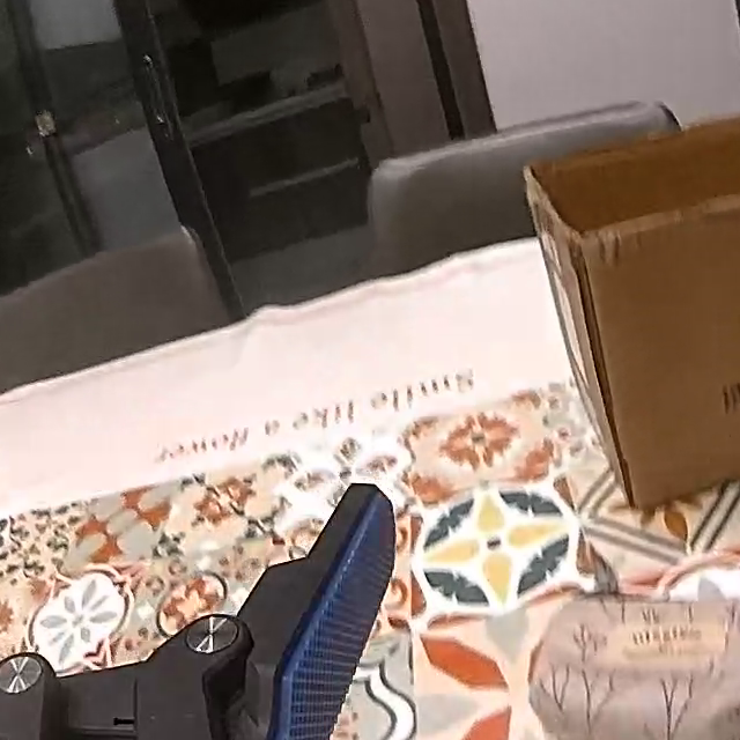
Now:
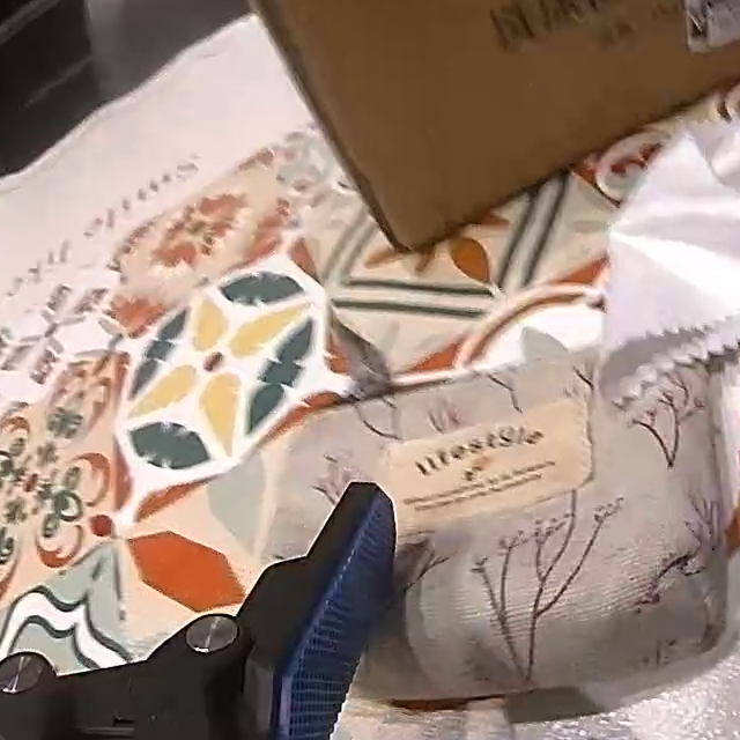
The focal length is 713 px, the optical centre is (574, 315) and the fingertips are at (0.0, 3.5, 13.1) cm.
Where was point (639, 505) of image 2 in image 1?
out of view
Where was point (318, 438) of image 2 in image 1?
[572, 611]
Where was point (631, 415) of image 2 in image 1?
out of view
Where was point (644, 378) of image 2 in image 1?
out of view
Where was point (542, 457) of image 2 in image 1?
[699, 644]
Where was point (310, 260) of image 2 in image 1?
[569, 494]
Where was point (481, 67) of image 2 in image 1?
[710, 415]
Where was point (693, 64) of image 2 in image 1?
out of view
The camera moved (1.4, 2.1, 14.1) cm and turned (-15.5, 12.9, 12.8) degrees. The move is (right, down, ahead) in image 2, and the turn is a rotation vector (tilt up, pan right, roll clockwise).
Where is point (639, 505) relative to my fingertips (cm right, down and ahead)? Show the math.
Match in image 1: out of view, so can't triangulate
Depth by eye ≈ 11.1 cm
Right of the camera = (x - centre x) × depth / focal length = (639 - 574) × 11.1 / 713 = 1.0 cm
Down from the camera = (y - centre y) × depth / focal length = (505 - 315) × 11.1 / 713 = 3.0 cm
From the fingertips = (right, down, depth) - fingertips = (1.0, 3.0, 11.1) - (0.0, 3.5, 13.1) = (1.0, -0.5, -2.0) cm
Is that point where the fingertips would close? yes
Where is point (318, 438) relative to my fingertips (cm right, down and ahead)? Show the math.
Match in image 1: (572, 611)
Lens distortion: too large to triangulate
Depth by eye ≈ 16.1 cm
Right of the camera ≈ -6.1 cm
Down from the camera ≈ 3.0 cm
From the fingertips = (right, down, depth) - fingertips = (-6.1, 3.0, 16.1) - (0.0, 3.5, 13.1) = (-6.1, -0.5, 3.0) cm
Is that point where the fingertips would close? no
